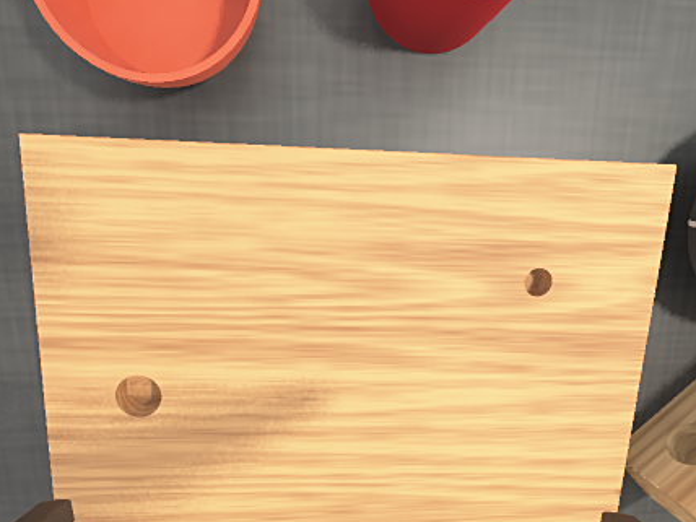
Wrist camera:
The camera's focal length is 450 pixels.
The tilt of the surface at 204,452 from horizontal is 0°.
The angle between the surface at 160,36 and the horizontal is 0°.
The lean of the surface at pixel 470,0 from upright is 1°.
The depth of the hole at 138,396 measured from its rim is 11 millimeters.
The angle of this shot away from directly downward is 9°.
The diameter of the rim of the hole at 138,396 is 15 millimeters.
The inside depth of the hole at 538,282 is 8 millimeters.
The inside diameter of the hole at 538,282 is 10 millimeters.
